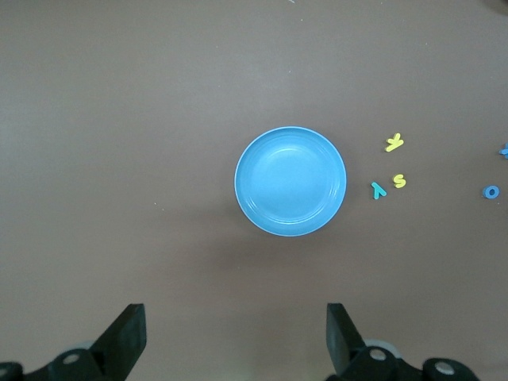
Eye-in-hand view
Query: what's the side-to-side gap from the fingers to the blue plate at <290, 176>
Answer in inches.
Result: right: 2.8 inches
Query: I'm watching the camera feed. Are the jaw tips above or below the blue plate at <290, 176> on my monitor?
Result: below
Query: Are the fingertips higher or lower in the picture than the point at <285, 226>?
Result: lower
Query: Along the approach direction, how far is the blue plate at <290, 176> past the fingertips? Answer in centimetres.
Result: 40.3 centimetres
